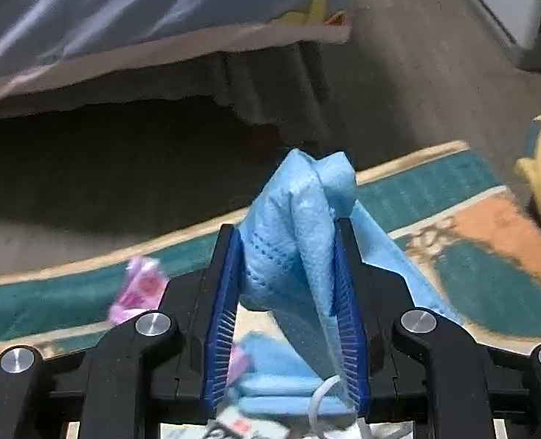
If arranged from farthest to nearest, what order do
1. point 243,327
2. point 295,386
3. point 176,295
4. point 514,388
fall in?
point 243,327 > point 295,386 > point 176,295 > point 514,388

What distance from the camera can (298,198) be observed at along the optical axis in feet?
0.378

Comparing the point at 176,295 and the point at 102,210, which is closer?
the point at 176,295

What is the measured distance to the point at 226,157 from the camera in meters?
0.741

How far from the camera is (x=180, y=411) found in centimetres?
7.1

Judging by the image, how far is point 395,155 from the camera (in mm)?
725

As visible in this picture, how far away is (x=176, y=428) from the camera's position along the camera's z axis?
262mm

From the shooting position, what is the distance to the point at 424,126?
2.511 ft

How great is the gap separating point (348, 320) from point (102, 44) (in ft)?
1.585

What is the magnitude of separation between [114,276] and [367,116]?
0.583 meters

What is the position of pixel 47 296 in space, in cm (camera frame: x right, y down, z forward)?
(-17.4, 6.8, 32.6)

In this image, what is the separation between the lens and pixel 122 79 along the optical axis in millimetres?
568

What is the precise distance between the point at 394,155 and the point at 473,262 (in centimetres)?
41.9

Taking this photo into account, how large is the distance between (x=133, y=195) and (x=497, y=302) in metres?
0.559

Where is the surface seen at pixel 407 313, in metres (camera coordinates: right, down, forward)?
(0.025, 0.018, 0.081)

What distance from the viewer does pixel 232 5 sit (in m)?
0.423

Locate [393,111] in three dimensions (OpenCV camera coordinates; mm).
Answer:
(225, -194, 793)

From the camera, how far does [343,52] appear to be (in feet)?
2.988

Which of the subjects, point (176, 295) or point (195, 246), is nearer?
point (176, 295)

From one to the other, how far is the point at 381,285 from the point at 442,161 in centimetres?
33.5

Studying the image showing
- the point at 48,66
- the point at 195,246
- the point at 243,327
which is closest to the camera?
the point at 243,327

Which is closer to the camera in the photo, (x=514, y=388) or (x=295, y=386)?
(x=514, y=388)

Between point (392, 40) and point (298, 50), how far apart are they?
481 millimetres
